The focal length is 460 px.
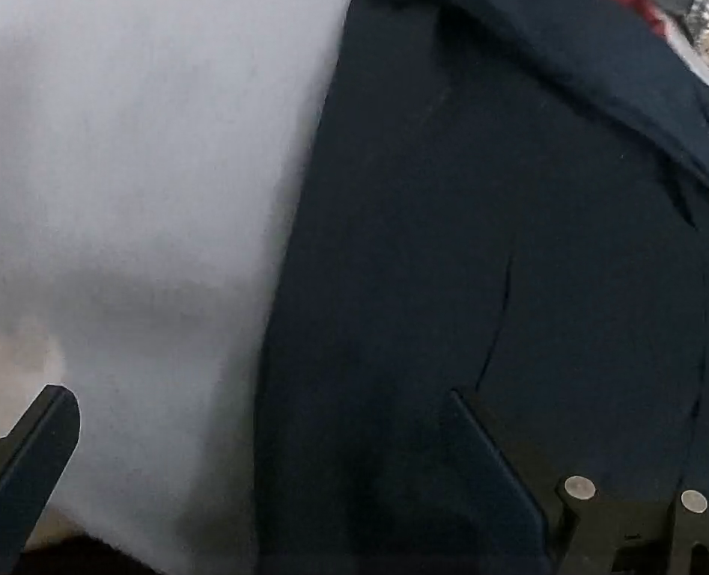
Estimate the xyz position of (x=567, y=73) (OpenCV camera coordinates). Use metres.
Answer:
(0.157, -0.144, 0.277)

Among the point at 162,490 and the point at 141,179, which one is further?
the point at 141,179

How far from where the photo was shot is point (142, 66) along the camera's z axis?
175mm

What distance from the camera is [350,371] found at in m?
0.152

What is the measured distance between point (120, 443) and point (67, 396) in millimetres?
45

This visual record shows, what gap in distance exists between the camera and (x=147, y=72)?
0.175 metres

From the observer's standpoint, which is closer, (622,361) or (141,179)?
(141,179)

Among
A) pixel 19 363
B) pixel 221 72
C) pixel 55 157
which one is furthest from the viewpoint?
pixel 221 72

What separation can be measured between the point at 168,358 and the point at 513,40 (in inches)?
11.00

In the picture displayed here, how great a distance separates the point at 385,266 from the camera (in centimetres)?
17.1

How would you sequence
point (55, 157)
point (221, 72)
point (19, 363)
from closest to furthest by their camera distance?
point (19, 363), point (55, 157), point (221, 72)

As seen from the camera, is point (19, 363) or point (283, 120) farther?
point (283, 120)

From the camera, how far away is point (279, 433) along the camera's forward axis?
0.456ft

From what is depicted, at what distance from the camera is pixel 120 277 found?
144mm

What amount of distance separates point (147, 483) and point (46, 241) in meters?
0.093

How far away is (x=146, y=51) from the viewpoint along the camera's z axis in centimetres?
17.9

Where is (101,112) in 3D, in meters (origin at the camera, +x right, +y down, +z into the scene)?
(-0.102, -0.073, 0.161)

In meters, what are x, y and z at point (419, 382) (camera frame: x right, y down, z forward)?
(0.023, 0.033, 0.159)

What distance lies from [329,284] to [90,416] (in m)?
0.093

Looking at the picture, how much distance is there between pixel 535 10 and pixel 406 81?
18.5cm

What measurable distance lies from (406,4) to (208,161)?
0.528 ft

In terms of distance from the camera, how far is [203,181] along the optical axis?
16.6 centimetres

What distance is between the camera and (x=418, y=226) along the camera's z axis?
0.182m
